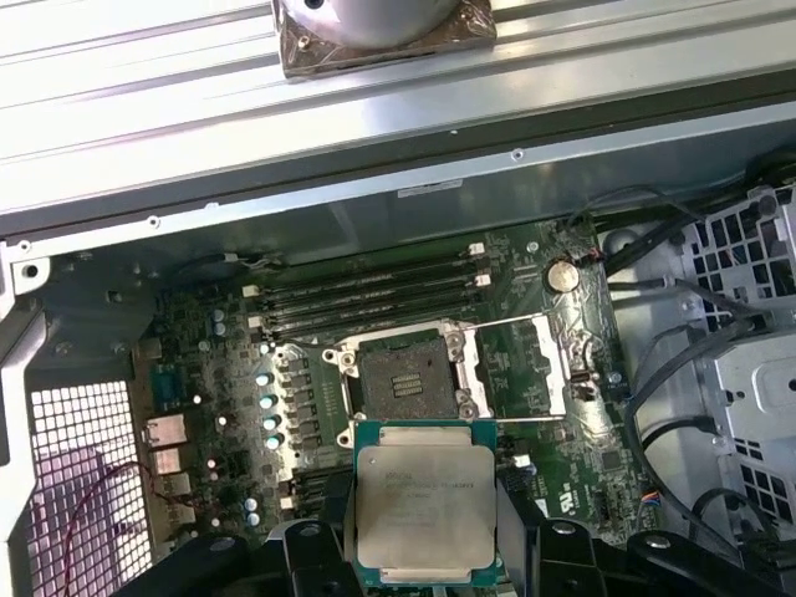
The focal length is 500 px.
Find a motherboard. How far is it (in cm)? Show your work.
Location: (490, 323)
Endpoints: (147, 437), (627, 377)
Apparent size = sqrt((627 - 147)^2 + (437 - 377)^2) = 484 px
Physical size: about 30.4 cm
Depth = focal length * physical size / apparent size = 500 * 30.4 / 484 = 31.4 cm
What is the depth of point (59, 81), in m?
0.367
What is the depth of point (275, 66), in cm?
36.8
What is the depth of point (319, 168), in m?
0.182
